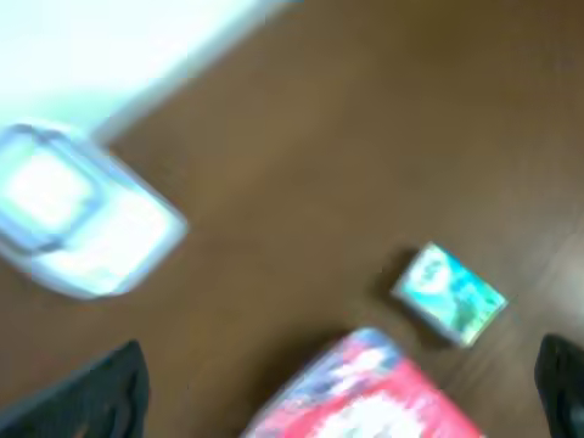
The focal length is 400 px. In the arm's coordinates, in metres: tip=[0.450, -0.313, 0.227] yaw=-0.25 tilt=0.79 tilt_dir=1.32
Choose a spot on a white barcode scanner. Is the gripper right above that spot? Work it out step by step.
White barcode scanner: at (63, 213)
Where the gripper would land: (340, 357)
Gap right in the picture ≈ -0.200 m
Gap up in the picture ≈ 0.095 m
Picture right, in the arm's axes = (cos(yaw), sin(yaw)) = (cos(-0.25), sin(-0.25)) = (0.969, -0.247)
Picture up, in the arm's axes = (-sin(yaw), cos(yaw)) = (0.247, 0.969)
Move = gap right × picture right + gap up × picture up = -0.200 × (0.969, -0.247) + 0.095 × (0.247, 0.969) = (-0.170, 0.141) m
Target = tip + move = (0.450, -0.313) + (-0.170, 0.141) = (0.280, -0.172) m
Distance to move = √((-0.170)² + 0.141²) = 0.221 m
Lined up (within 0.02 m)? 0.221 ≥ 0.02, so no
